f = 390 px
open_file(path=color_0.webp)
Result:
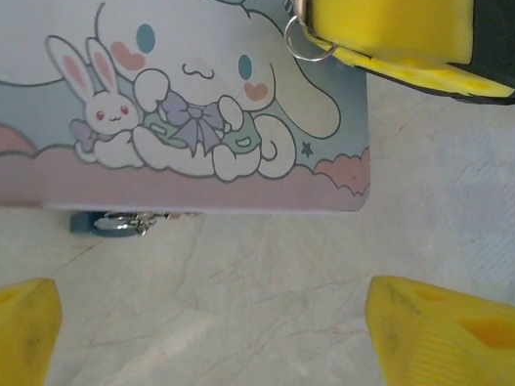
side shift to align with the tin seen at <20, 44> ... 4.3 cm to the left
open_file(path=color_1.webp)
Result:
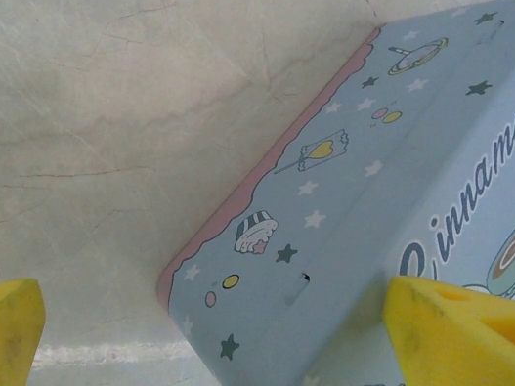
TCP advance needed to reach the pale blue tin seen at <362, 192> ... 2.7 cm
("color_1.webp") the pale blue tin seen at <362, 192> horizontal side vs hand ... right
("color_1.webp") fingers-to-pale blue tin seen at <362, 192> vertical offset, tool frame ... 1.3 cm up
